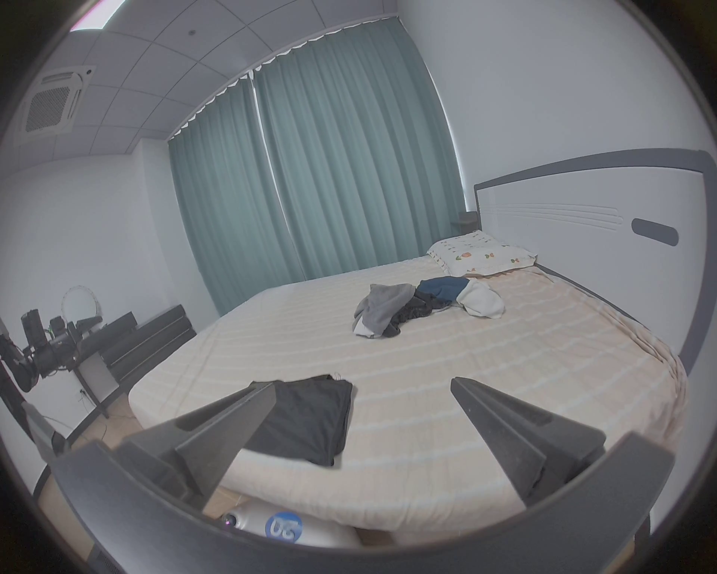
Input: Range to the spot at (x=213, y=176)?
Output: 1.764 metres
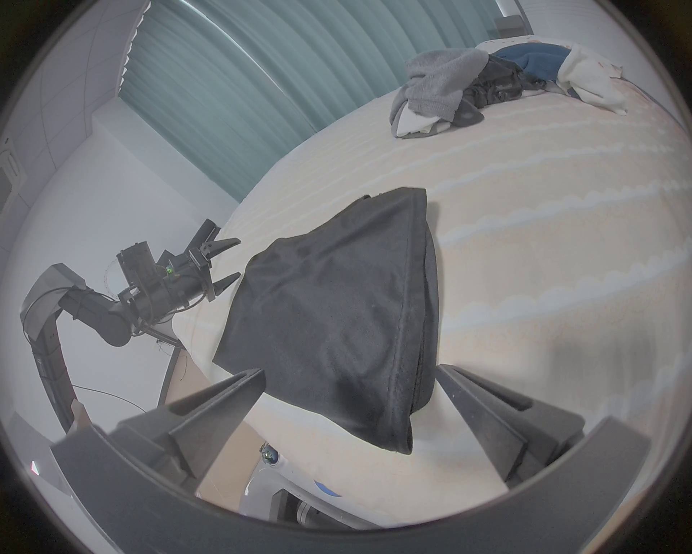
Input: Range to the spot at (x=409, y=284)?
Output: 0.132 metres
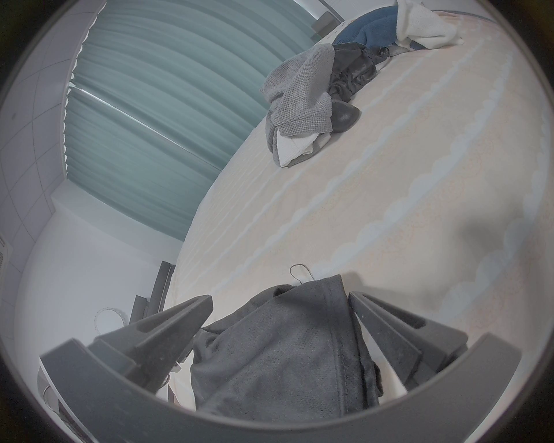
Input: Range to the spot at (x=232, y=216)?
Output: 0.401 metres
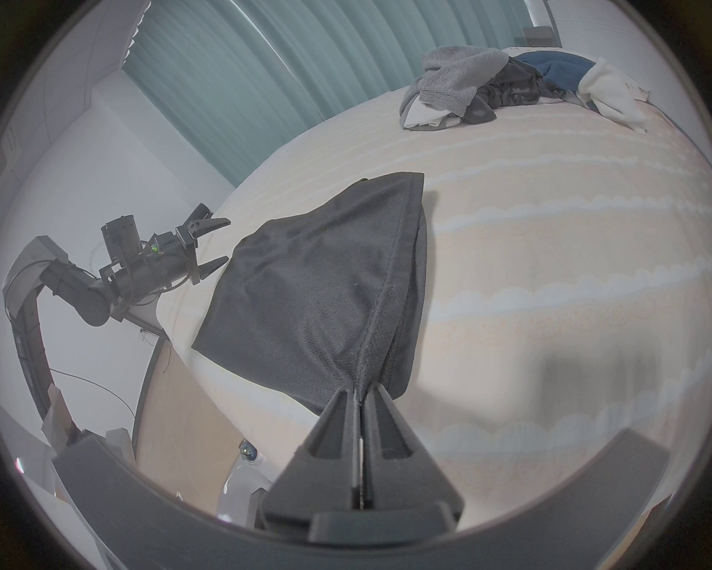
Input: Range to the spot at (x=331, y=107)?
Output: 1.169 metres
